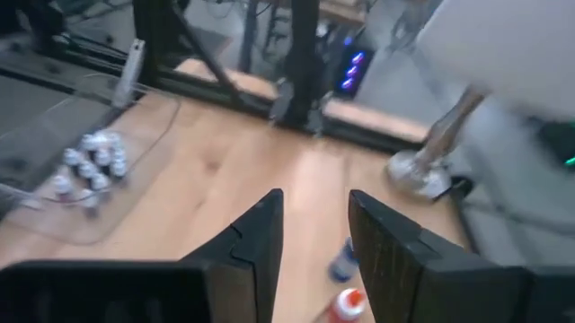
State whether the blue bottle appears left or right of the gripper.

Right

If the hand keeps moving straight where it points, how far until the fingertips are level with the blue bottle? No need to be exact.

23 cm

you're the gripper. is the cap located at column 350, row 304 less than 55 cm from your fingertips? Write 1 for yes and 0 for no.

1

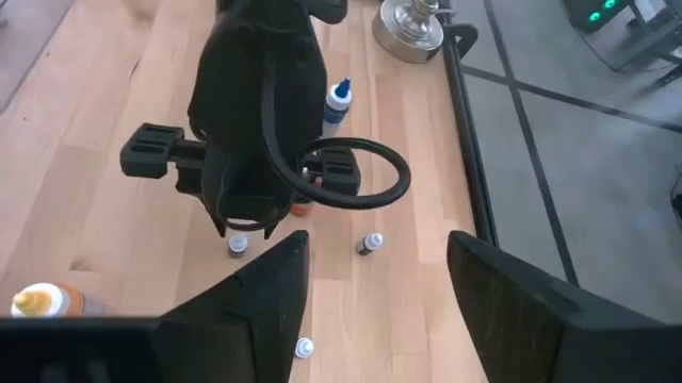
State whether the white cap located at column 304, row 354 appears left or right of the gripper.

Left

If the hand keeps moving straight where it points, how far until the fingertips are level with the white cap located at column 304, row 354? No need to be exact.

15 cm

you're the gripper. is the tiny white-capped bottle located at column 368, row 245 less than 20 cm from your fingertips? Write 1 for yes and 0 for no.

0

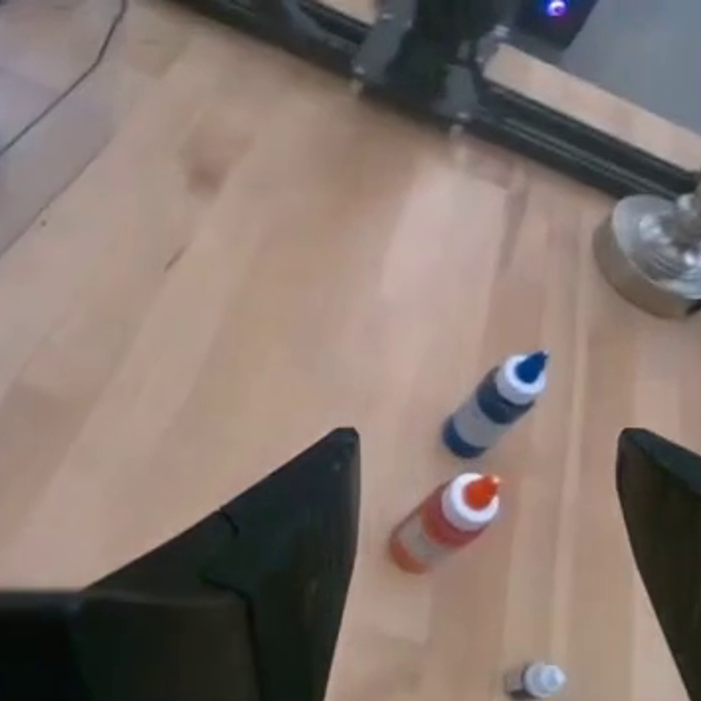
State whether the tiny dark food coloring bottle located at column 539, row 680 appears left or right of the gripper.

Right

If the hand keeps moving straight where it points, how far until the fingertips are level with the blue bottle located at column 511, row 385? No need to be exact.

26 cm

